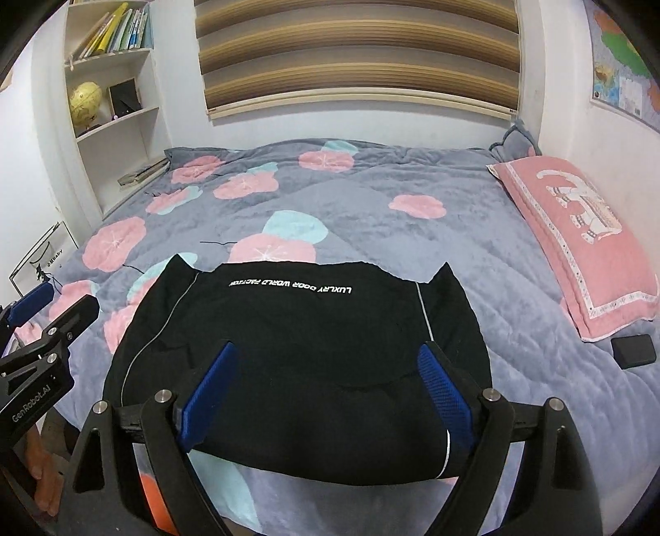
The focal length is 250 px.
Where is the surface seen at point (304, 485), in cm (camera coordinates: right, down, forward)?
(-2.3, 20.3, 18.3)

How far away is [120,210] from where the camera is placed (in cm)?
74.4

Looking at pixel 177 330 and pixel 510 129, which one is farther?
pixel 510 129

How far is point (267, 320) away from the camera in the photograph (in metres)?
0.337

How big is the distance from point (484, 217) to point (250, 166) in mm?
808

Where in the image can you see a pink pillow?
[578,243]

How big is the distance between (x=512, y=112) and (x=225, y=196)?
110.0 centimetres

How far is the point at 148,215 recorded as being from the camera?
70.2cm

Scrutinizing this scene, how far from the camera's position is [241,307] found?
0.355m

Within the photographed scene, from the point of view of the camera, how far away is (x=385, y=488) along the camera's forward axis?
0.173m

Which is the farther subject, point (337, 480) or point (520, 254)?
point (520, 254)

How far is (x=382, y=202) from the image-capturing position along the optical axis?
606 millimetres

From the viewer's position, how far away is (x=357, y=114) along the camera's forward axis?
836 millimetres

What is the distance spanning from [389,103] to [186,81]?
2.968ft

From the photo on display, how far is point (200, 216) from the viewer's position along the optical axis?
63.2cm

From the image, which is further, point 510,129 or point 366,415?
point 510,129

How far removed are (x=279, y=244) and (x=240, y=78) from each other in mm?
815

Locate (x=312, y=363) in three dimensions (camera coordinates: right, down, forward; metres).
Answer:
(-0.018, 0.103, 0.283)
